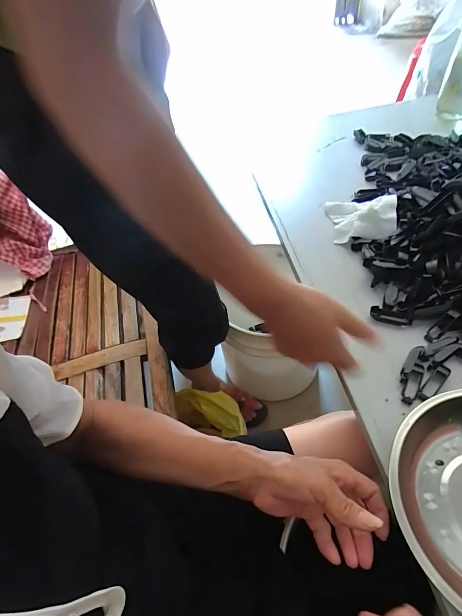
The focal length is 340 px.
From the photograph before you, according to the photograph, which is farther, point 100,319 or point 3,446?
point 100,319

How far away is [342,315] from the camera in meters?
0.298

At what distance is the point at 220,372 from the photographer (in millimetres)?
1096

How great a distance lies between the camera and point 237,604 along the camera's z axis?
1.148 feet

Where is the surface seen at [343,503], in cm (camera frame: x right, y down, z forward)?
(9.6, 16.7, 26.5)

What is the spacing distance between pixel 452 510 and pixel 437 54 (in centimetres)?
115.1

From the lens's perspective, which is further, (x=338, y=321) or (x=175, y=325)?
(x=175, y=325)

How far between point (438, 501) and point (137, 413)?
0.322m

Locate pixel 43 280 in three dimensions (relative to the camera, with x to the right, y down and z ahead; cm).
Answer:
(-57.6, -7.6, 109.9)

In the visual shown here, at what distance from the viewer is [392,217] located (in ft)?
1.755

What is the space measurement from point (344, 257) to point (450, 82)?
0.595m

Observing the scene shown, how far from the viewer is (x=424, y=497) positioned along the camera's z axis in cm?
30.4

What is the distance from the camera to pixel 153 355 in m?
0.804

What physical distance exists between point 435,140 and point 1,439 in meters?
0.823

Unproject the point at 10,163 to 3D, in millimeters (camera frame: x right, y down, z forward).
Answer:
(-290, -186, 493)

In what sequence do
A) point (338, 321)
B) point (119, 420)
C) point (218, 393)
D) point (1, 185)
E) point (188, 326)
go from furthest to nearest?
point (1, 185) → point (218, 393) → point (188, 326) → point (119, 420) → point (338, 321)

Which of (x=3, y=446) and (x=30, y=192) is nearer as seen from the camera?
(x=3, y=446)

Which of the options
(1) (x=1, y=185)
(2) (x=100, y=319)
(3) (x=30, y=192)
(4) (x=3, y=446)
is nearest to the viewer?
(4) (x=3, y=446)

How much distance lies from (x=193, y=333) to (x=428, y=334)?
415 millimetres

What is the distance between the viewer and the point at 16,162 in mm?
478

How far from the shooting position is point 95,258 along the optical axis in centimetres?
57.4

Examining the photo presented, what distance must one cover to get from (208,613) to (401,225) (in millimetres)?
573

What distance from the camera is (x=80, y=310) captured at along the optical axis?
979 millimetres
